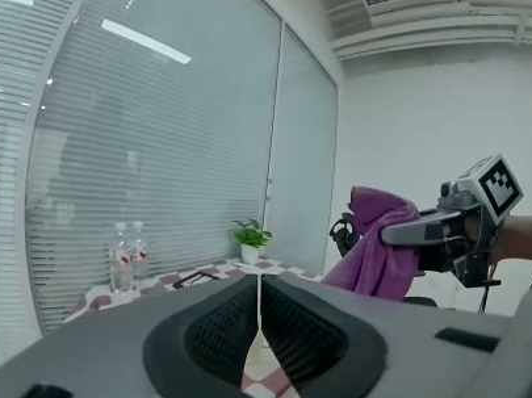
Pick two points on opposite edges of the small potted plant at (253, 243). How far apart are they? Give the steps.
Real size ≈ 17.0 cm
Edges: (237, 230), (263, 252)
Size in the image = sqrt((263 - 237)^2 + (252 - 230)^2) = 34 px
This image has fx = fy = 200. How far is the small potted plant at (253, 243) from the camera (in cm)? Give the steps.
Depth = focal length * real size / size in the image = 200 * 17.0 / 34 = 100.0 cm
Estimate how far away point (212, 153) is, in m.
0.895
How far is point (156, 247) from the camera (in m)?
0.706
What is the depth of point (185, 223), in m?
0.805
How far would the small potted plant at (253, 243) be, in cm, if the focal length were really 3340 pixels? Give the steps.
Depth = focal length * real size / size in the image = 3340 * 17.0 / 34 = 1670.0 cm
